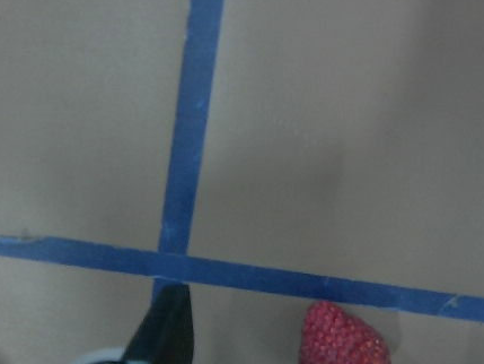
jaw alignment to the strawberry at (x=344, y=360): Left: 1 millimetre / down: 22 millimetres
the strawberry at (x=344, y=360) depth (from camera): 167 millimetres
